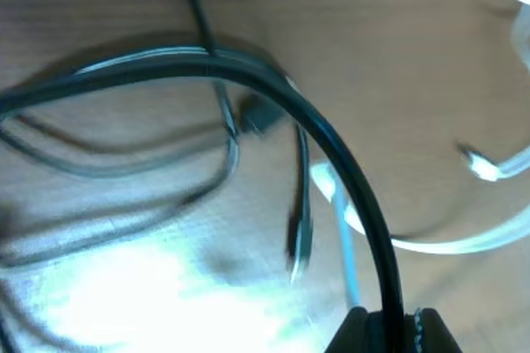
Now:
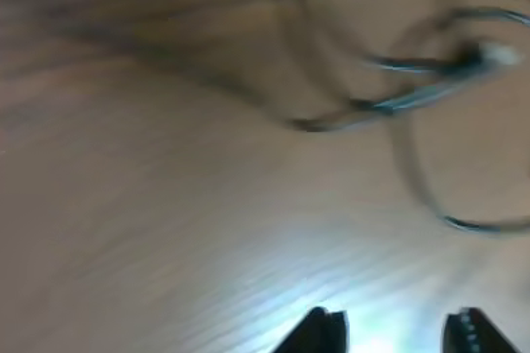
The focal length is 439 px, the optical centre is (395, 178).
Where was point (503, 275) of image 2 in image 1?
hidden
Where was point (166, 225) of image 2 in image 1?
out of view
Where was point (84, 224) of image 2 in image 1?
out of view
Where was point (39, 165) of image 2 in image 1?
out of view
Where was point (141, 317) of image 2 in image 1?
out of view
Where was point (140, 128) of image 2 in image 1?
out of view
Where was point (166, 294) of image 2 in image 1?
out of view
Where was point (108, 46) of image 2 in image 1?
out of view
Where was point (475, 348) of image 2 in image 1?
on the gripper
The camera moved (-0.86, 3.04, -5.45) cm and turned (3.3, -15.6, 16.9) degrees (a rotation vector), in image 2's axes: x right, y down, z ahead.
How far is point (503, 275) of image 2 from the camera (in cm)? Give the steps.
In image 1: hidden, so can't triangulate
Depth ~ 28.7 cm
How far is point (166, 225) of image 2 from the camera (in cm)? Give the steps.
In image 1: out of view, so can't triangulate
Depth ~ 23.2 cm
